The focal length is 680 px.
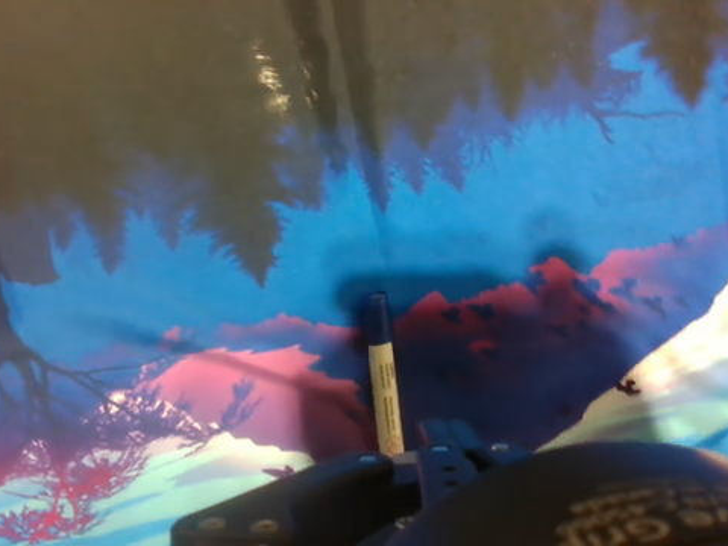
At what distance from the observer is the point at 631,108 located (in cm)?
42.0

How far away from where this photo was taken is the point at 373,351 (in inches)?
16.56

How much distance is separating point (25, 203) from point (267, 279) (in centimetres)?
15.0

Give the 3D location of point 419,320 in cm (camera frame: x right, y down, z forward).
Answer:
(3.4, 3.0, 42.9)

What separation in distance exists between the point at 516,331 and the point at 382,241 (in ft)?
0.34

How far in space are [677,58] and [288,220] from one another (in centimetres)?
24.9

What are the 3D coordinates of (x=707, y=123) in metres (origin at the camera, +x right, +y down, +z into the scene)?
(0.206, -0.090, 0.424)

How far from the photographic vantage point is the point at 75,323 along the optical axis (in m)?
0.41

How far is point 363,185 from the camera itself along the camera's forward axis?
413 mm

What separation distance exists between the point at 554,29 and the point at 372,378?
23.4 centimetres

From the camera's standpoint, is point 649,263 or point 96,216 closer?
point 96,216

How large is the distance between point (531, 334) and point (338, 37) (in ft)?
0.71

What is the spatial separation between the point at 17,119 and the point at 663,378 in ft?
1.40

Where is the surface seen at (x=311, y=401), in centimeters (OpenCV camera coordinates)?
(-3.3, 8.1, 43.1)

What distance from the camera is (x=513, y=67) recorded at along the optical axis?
41.1cm

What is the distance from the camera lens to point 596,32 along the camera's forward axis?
0.41m

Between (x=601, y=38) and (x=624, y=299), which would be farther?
(x=624, y=299)

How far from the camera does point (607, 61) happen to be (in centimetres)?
41.5

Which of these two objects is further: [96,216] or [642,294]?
[642,294]

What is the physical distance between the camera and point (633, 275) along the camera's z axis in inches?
17.19

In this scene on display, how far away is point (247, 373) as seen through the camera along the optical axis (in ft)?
1.39
